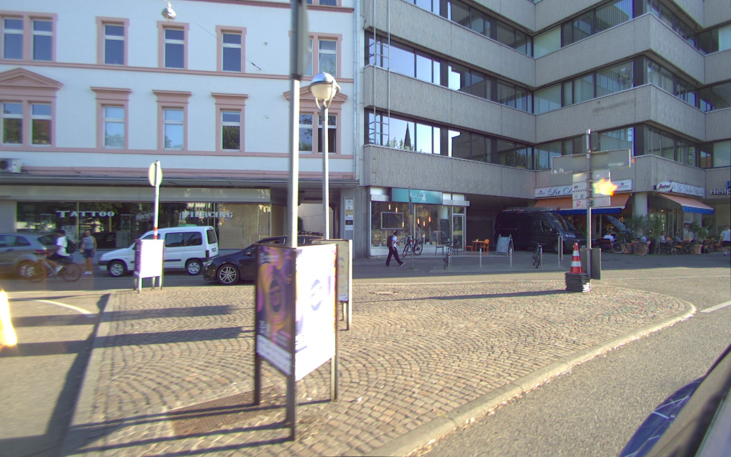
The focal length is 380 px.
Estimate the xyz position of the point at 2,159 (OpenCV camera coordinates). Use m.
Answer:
(-15.83, -2.77, 16.73)

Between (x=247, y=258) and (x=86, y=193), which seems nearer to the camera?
(x=247, y=258)

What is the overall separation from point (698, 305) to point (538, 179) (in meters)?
21.4

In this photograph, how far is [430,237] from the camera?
2196cm

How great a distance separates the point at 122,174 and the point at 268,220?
23.1 ft

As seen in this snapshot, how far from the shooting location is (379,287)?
32.4 feet

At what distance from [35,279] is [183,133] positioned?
8.57 metres

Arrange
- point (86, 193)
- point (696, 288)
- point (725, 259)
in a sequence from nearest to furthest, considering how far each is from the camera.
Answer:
point (696, 288) < point (86, 193) < point (725, 259)

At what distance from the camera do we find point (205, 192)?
18.1 m

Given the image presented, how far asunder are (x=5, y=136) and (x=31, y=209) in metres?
4.40

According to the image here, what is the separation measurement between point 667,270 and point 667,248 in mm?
14350

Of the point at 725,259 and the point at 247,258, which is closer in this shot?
the point at 247,258

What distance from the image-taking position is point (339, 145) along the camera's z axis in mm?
19243

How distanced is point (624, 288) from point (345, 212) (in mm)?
12350

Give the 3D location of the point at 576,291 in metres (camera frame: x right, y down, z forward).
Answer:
(5.04, 1.51, 8.83)

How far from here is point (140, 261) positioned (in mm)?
9148

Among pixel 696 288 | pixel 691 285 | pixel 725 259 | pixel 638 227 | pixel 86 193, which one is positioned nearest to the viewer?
pixel 696 288

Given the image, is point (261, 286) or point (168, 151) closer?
point (261, 286)

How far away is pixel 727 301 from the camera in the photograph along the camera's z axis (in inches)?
301

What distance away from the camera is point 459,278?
12.1 metres

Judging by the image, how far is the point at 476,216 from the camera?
28.0m

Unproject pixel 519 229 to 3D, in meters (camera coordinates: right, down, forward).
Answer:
(10.24, 0.32, 24.30)

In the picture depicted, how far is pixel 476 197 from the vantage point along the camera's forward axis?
2556 cm
